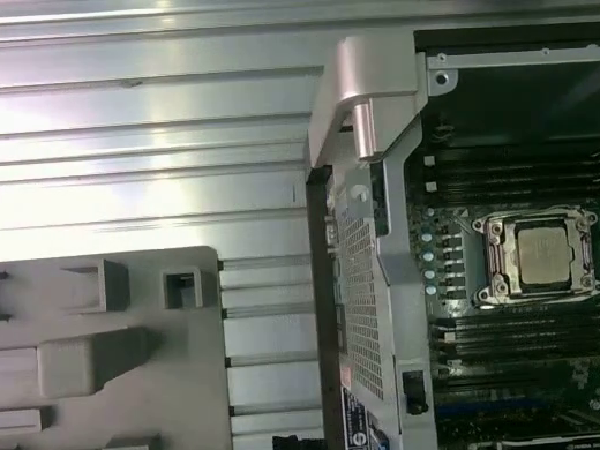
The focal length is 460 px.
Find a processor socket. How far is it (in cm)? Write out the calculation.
Location: (538, 250)
Opposite edges: (486, 259), (590, 253)
Size in the image = √((590 - 486)² + (259 - 253)²) = 104 px
Physical size ≈ 8.4 cm
Distance = focal length × physical size / size in the image = 460 × 8.4 / 104 = 37.2 cm
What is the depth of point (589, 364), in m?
0.360
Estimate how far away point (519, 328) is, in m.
0.358
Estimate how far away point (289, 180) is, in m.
0.380
